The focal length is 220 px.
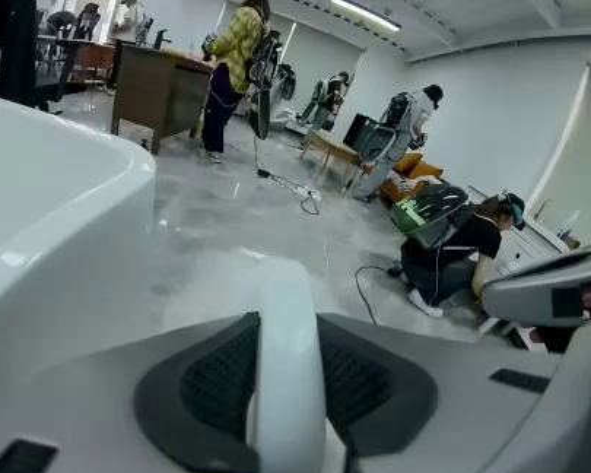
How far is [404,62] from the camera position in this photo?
3867 mm

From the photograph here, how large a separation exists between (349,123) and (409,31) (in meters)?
2.331

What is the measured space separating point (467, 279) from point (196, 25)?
6.233m

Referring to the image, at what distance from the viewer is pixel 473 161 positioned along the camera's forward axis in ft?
7.151

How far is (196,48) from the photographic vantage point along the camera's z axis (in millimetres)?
3603

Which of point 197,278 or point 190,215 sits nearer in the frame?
point 197,278

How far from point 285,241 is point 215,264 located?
44.9 cm

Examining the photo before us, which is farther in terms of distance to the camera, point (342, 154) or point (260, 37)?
point (342, 154)

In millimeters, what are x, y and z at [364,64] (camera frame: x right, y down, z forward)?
(1618, -3775, 3973)

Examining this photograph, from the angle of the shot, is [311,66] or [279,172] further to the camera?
[311,66]

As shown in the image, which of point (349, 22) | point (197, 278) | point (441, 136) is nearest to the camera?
point (197, 278)

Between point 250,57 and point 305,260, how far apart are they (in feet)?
4.696

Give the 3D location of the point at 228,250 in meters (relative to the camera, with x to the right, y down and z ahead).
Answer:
(-0.304, 0.067, 0.976)

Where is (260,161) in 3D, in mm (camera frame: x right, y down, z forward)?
(-364, -788, 2193)

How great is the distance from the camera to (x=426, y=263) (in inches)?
43.58

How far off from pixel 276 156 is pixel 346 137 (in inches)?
95.27

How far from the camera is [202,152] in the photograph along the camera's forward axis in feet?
5.790

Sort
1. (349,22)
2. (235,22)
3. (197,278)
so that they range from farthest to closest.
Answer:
(349,22), (235,22), (197,278)

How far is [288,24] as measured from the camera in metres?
3.572

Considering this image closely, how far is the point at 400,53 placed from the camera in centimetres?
376.6

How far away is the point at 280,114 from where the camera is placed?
172.28 inches

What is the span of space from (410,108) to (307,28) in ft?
12.786

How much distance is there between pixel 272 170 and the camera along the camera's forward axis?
2101 millimetres
